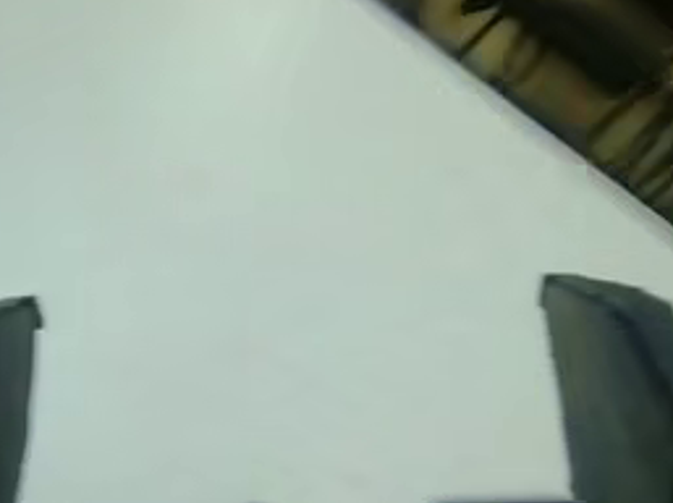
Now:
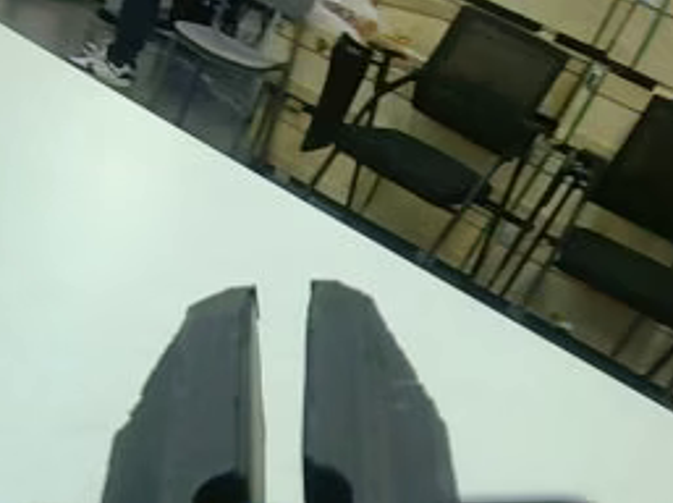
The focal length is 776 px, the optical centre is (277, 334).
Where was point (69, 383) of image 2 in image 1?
[209, 293]
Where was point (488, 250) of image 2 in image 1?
[651, 145]
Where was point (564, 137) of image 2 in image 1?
out of view
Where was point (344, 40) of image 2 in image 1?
out of view
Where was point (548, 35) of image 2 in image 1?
out of view
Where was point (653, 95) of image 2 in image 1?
out of view
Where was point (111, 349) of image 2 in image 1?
[257, 254]
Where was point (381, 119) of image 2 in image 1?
out of view
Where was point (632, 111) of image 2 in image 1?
out of view
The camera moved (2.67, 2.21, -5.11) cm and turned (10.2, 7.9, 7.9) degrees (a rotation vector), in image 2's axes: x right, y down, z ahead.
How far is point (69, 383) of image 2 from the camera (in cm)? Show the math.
In image 1: (209, 293)
Lens distortion: small
Corrected for the turn = (209, 293) rotated by (-10.2, -7.9, -7.9) degrees = (103, 450)
Disparity in y = 450 - 383 = 67 px
Pixels from centre = 450 - 334 = 116 px
Depth = (focal length × move down - pixels from centre × move ahead) / disparity = (776 × 2.21 - 116 × (-5.11)) / 67 = (1714.96 - (-592.76)) / 67 = 2307.72 / 67 = 34.4 cm
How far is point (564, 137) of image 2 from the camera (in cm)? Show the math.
In image 1: out of view, so can't triangulate
Depth ≈ 249.3 cm
